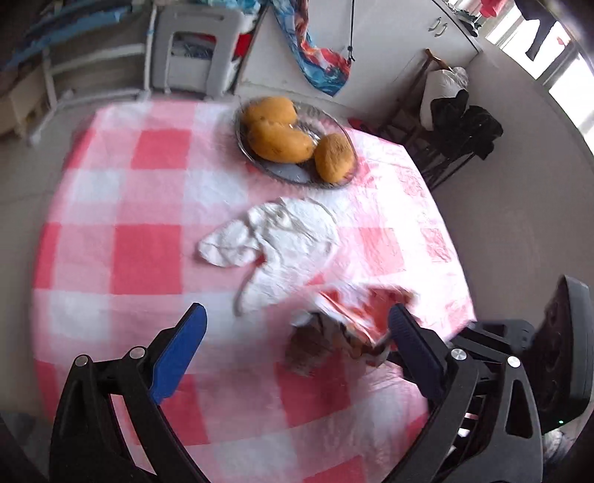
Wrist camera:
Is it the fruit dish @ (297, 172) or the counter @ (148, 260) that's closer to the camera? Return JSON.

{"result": "counter"}

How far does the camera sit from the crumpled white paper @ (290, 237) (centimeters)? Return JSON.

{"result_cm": 18.8}

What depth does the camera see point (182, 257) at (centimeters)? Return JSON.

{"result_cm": 14.6}

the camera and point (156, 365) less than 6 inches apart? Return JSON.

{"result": true}

